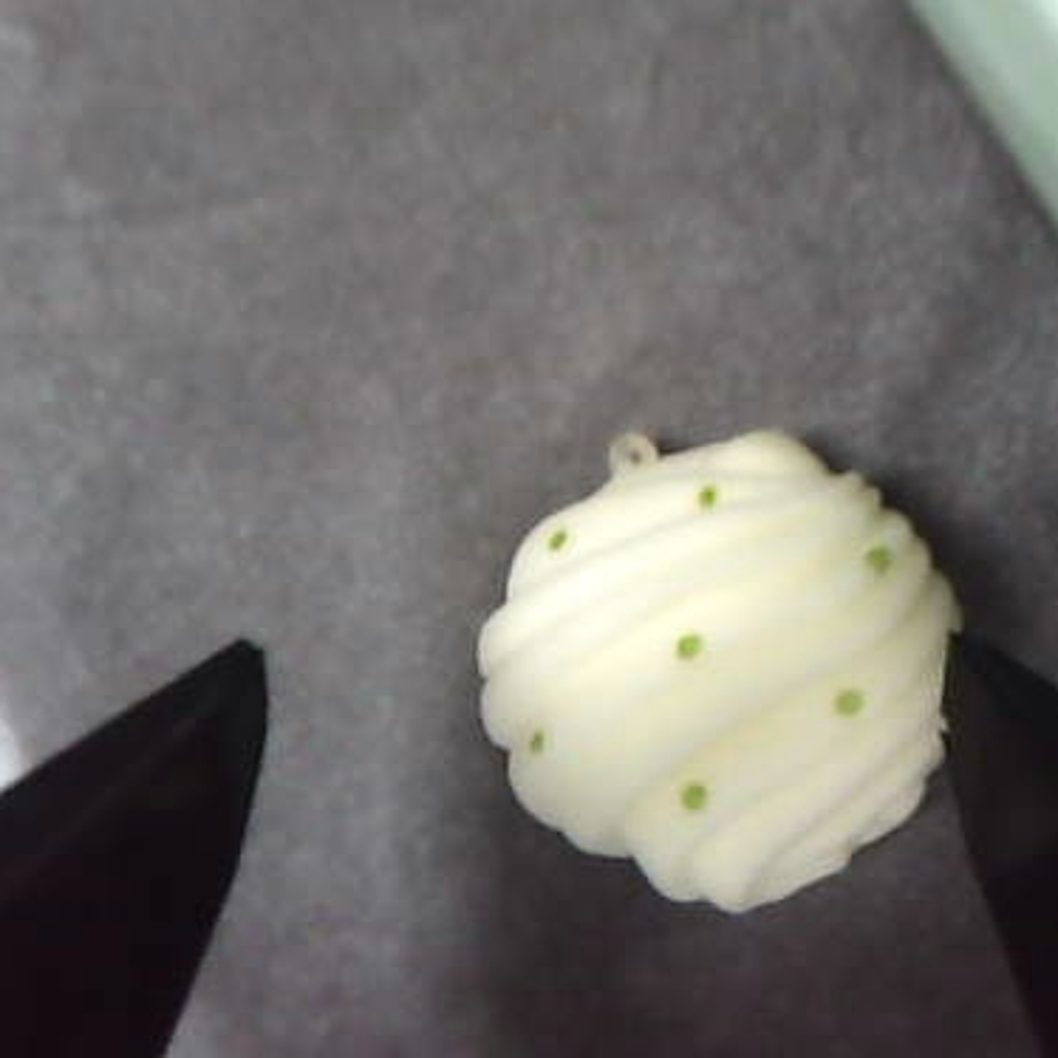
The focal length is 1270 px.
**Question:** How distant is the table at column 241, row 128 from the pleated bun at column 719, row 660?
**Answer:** 0.101 metres

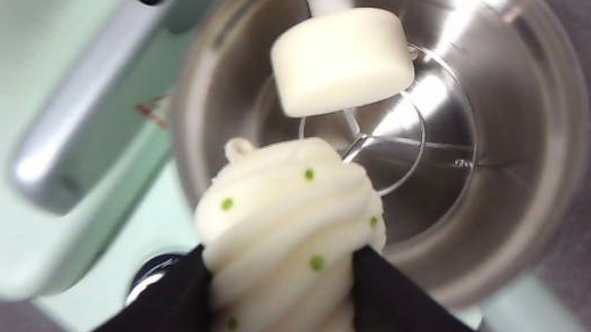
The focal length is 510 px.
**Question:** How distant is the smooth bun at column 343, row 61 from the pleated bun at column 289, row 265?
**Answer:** 0.127 metres

